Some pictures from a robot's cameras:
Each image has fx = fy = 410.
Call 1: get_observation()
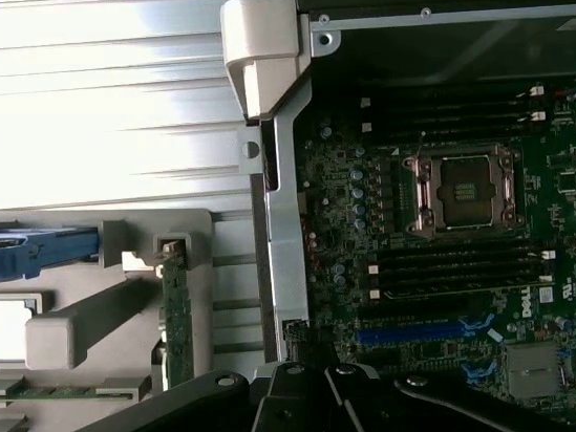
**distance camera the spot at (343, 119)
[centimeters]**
34.7

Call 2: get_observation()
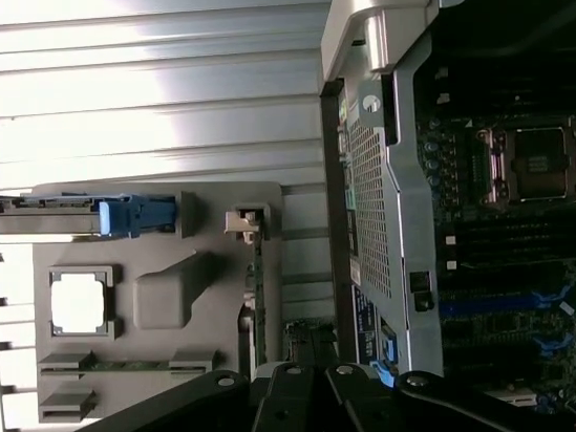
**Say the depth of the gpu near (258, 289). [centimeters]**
29.8

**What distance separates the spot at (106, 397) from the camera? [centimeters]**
36.2

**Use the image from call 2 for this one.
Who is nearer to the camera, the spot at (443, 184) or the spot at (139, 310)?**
spot at (139, 310)

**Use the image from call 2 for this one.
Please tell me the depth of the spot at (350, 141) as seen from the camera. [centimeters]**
30.8

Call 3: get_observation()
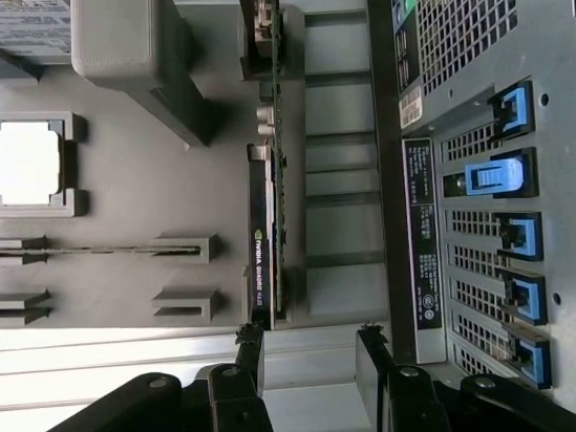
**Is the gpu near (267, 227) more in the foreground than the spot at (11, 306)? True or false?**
true

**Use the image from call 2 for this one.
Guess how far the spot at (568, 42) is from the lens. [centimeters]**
32.8

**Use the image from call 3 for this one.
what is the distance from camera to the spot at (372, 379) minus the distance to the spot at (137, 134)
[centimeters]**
-15.0

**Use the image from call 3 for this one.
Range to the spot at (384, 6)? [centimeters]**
25.5

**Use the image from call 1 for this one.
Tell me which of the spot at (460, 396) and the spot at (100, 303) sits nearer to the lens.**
spot at (460, 396)

